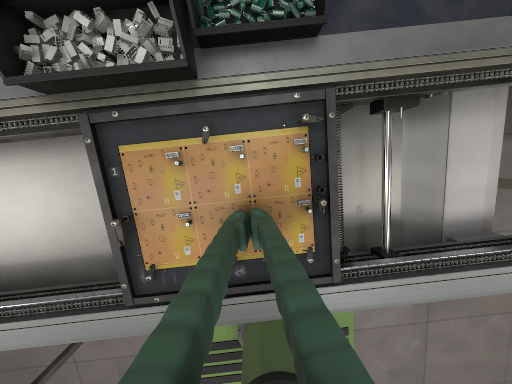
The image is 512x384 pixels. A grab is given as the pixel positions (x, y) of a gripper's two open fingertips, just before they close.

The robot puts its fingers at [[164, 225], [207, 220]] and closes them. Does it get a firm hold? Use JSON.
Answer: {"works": true}

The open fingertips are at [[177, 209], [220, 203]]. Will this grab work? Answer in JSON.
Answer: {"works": false, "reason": "slips"}

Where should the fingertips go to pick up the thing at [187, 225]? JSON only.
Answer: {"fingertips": [[172, 207], [197, 229]]}

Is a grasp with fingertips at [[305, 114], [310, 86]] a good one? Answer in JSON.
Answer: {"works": false, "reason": "finger_hits_object"}

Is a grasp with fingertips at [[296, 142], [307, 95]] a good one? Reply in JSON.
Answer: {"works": true}

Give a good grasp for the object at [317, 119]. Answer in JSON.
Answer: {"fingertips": [[306, 134], [311, 107]]}

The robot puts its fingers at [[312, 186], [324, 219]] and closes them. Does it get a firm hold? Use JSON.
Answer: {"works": true}

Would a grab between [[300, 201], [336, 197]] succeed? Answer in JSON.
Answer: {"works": true}

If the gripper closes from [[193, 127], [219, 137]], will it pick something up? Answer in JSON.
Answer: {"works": true}

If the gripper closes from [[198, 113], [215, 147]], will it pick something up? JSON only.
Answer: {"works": false, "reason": "blocked"}

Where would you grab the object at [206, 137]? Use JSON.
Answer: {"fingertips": [[188, 144], [225, 127]]}

